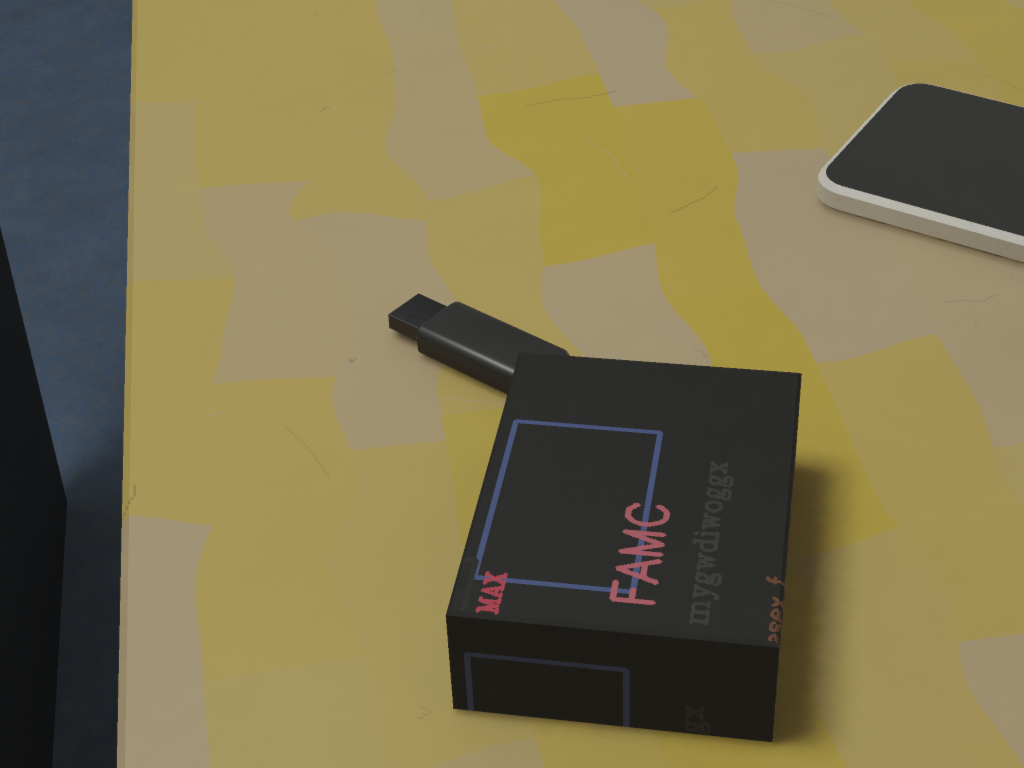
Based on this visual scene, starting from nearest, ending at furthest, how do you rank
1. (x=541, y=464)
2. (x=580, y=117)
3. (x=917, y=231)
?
(x=541, y=464)
(x=917, y=231)
(x=580, y=117)

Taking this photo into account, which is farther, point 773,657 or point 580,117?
point 580,117

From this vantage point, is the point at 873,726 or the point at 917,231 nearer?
the point at 873,726

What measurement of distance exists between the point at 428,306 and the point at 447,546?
0.276 ft

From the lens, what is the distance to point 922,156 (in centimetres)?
52.8

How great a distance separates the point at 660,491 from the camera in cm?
38.9

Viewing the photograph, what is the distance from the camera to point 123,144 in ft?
7.04

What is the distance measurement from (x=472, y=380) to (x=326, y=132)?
134mm

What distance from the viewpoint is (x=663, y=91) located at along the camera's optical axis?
58.0 centimetres

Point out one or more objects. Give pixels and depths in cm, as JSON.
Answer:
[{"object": "USB stick", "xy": [467, 339], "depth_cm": 46.6}]

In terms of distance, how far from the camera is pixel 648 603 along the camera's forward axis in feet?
1.19

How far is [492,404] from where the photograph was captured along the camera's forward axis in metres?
0.46

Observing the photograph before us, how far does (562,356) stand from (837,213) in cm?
13.0

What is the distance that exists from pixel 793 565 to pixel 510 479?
6.7cm

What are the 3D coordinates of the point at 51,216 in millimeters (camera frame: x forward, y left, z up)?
(2028, 499, 182)

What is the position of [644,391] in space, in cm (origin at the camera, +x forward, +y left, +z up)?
(41.6, -2.9, -0.2)

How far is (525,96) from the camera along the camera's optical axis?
1.905ft

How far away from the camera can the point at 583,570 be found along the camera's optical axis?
371 mm
